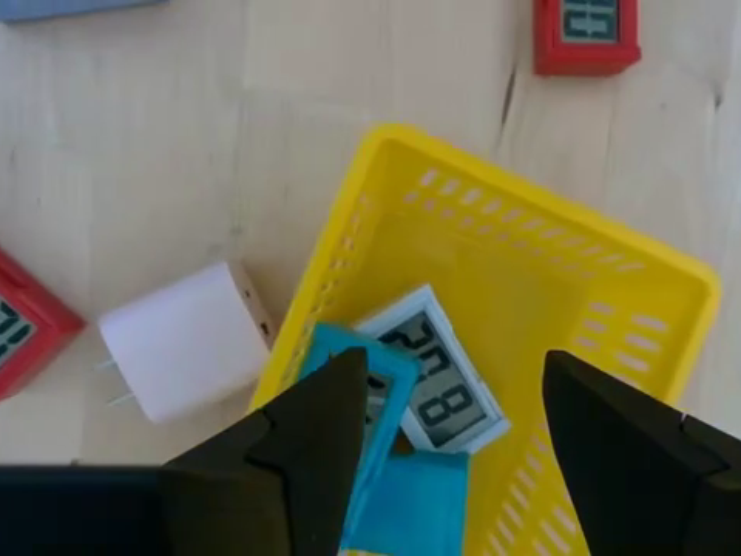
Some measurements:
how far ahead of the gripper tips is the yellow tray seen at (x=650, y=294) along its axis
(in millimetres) 55
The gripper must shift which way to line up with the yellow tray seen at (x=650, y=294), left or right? right
